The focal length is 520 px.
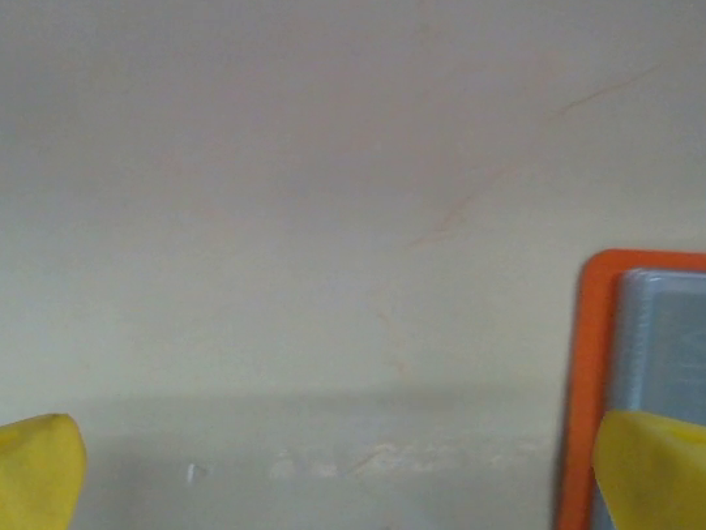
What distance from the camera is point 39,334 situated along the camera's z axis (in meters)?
0.122

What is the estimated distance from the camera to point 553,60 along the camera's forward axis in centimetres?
11.9

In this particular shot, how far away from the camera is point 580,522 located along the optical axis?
133 millimetres

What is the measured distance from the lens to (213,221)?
0.394 ft

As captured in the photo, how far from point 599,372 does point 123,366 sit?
11.6cm

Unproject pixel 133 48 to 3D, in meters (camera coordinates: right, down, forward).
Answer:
(-0.051, -0.050, 0.114)

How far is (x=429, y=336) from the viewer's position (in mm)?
126

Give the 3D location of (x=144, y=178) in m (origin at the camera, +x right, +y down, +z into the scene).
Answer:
(-0.049, -0.020, 0.118)

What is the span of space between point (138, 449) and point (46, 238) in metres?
0.057

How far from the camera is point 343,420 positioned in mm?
128

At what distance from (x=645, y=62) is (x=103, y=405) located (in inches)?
6.03

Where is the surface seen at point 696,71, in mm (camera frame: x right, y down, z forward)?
(80, -45, 121)

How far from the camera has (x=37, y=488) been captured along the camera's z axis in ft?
0.264

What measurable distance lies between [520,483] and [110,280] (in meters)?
0.113

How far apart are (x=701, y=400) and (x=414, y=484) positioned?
7.1 centimetres

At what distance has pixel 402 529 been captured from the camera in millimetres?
132

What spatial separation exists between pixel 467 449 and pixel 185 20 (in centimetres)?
12.3

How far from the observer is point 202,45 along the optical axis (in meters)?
0.115
